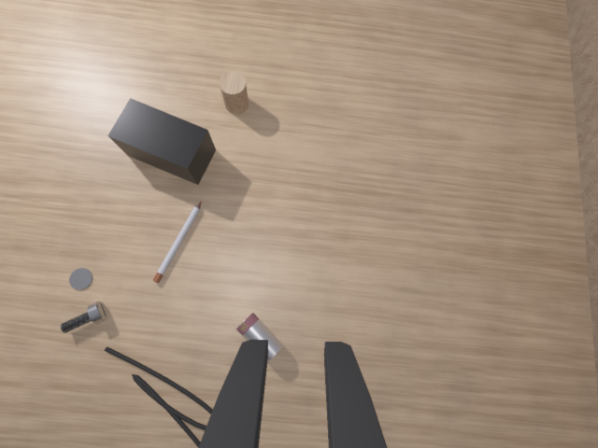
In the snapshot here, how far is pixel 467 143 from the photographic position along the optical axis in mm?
483

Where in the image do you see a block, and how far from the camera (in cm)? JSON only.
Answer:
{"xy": [163, 141], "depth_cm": 40.0}

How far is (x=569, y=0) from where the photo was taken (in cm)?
53.8

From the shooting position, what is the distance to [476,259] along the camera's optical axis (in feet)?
1.468

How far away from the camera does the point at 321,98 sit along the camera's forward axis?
1.591ft

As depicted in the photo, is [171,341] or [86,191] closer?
[171,341]

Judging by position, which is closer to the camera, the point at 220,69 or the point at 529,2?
the point at 220,69

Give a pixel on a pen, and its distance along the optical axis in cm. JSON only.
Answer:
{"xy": [177, 244], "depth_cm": 42.3}

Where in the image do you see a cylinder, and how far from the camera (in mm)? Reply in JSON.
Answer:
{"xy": [234, 91], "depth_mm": 428}

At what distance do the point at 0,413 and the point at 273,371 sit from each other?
0.293 m

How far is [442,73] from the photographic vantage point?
0.505m

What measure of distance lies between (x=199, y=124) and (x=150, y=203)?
0.397 ft

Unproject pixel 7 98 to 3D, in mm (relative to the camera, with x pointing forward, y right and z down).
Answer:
(459, -376, -162)

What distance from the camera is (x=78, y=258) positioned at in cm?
42.0

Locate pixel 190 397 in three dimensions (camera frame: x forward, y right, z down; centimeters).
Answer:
(39.0, -11.9, 19.0)

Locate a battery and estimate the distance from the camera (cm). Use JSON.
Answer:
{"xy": [260, 332], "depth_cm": 38.9}

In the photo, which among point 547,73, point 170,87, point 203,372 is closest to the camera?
point 203,372

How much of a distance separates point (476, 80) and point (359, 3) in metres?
0.204

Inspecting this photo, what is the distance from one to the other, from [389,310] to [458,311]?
85 mm

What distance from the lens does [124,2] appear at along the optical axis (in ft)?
1.641

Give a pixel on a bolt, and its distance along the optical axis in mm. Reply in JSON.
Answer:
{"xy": [92, 314], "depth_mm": 386}

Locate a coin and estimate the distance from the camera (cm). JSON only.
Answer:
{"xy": [80, 278], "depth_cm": 41.3}

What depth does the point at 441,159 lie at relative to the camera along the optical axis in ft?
1.559
